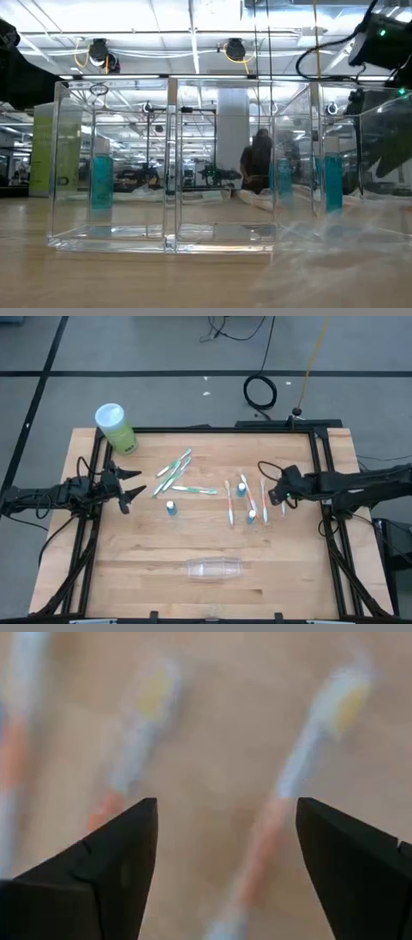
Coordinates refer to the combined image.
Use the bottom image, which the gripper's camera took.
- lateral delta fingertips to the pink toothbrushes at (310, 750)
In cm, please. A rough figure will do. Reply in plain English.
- Roughly 4 centimeters to the right for the pink toothbrushes at (310, 750).
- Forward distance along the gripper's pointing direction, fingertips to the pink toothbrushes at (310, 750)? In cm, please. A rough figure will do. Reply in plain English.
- 6 centimeters.
